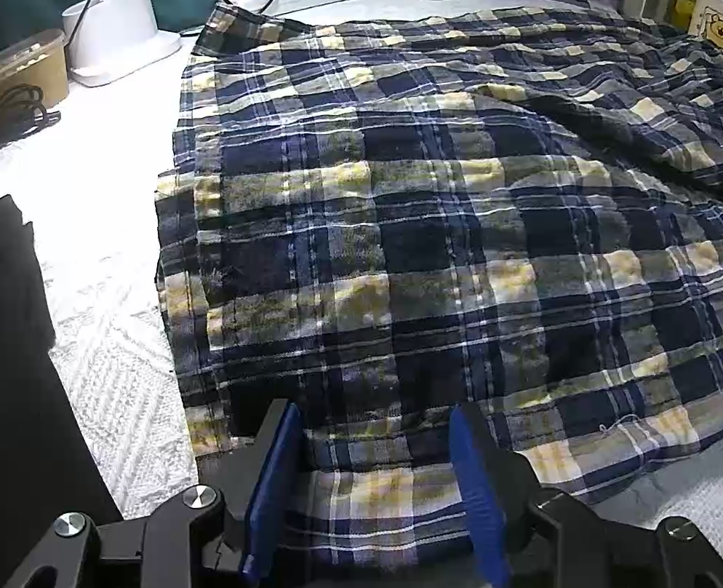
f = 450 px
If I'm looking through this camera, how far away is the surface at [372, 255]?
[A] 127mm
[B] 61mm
[A]
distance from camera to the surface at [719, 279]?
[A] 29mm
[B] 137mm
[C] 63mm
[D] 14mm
[B]
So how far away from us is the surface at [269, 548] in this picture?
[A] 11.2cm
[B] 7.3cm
[B]
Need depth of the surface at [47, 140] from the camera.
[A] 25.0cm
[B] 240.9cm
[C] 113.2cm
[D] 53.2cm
[A]
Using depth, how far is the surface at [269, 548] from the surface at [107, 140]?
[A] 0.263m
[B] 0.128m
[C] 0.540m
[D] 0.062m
[A]
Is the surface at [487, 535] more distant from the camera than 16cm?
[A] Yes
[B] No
[B]
